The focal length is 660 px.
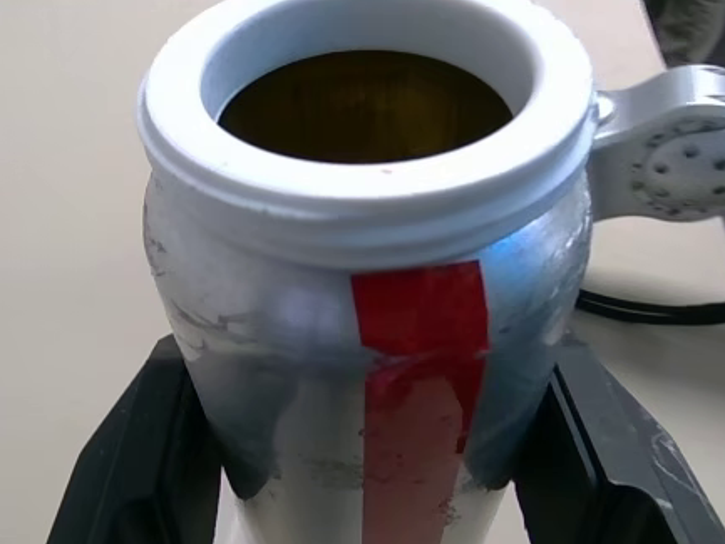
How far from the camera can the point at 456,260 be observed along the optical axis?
0.211 feet

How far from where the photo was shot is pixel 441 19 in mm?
86

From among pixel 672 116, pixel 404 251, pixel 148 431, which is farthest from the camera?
pixel 672 116

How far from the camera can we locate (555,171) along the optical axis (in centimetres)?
6.5

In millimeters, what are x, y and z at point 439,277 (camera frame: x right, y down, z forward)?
(7, 1, 64)

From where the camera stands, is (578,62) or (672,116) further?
(672,116)

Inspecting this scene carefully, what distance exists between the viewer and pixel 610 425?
0.087 meters

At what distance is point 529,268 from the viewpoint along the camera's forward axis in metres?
0.068

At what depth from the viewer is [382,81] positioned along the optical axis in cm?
9.4

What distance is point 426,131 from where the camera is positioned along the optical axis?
97 mm

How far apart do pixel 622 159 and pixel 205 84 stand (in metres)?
0.240

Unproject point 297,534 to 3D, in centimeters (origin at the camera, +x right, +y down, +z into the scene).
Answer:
(-1.0, 3.9, 9.5)

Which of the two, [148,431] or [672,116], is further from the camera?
[672,116]

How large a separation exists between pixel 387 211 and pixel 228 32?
0.035 m

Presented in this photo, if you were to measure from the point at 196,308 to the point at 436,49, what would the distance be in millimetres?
47

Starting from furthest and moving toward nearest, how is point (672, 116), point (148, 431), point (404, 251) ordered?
point (672, 116) → point (148, 431) → point (404, 251)

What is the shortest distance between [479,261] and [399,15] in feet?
0.130

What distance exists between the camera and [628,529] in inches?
3.13

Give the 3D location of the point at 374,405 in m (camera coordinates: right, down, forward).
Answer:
(0.001, 0.015, 0.072)

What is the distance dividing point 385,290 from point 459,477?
3.6cm

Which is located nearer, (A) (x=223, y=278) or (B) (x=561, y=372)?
(A) (x=223, y=278)

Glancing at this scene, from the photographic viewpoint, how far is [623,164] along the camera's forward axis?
279 millimetres

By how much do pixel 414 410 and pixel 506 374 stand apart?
0.038 ft
